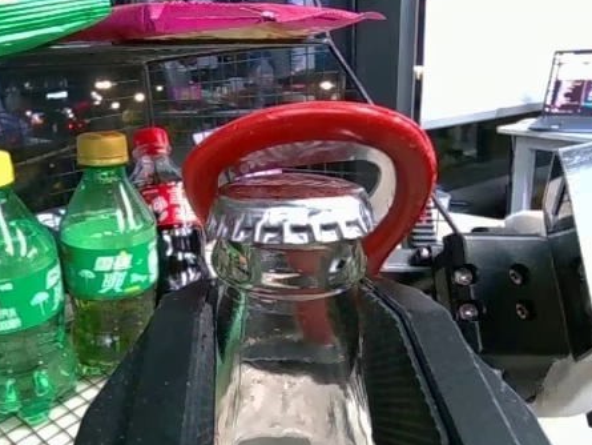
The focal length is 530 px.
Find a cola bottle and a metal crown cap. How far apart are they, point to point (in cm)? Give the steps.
Cola bottle: at (157, 180), depth ≈ 42.9 cm
Metal crown cap: at (297, 209), depth ≈ 8.4 cm
Difference across the image ≈ 9.6 cm
Depth difference = 42.9 - 8.4 = 34.5 cm
Total distance = sqrt(difference across the image^2 + depth difference^2) = sqrt(9.6^2 + 34.5^2) = 35.8 cm
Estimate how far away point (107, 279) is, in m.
0.330
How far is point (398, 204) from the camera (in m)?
0.101
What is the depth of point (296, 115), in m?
0.094
